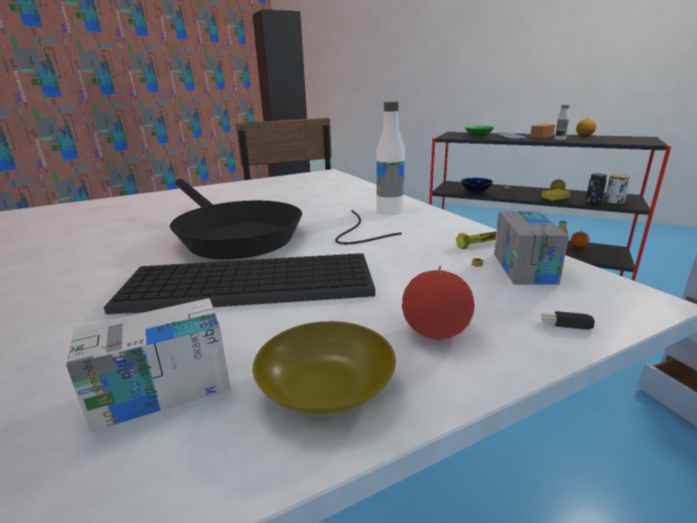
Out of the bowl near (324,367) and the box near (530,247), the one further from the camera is the box.
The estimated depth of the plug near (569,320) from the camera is 490 millimetres.
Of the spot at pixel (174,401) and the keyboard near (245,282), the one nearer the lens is the spot at pixel (174,401).
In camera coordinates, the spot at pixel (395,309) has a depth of 546 millimetres.
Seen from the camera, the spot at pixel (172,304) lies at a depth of 555 millimetres.
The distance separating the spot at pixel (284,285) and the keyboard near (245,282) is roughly 60 millimetres.
